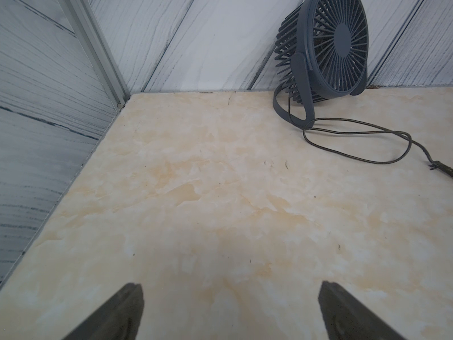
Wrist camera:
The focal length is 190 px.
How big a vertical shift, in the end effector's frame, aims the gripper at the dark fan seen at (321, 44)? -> up by 0.121 m
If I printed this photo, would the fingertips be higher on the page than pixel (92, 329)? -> yes
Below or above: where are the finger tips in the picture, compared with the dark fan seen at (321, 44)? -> below
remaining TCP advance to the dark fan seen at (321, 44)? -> 0.226 m
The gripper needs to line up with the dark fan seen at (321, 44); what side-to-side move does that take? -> right by 0.125 m
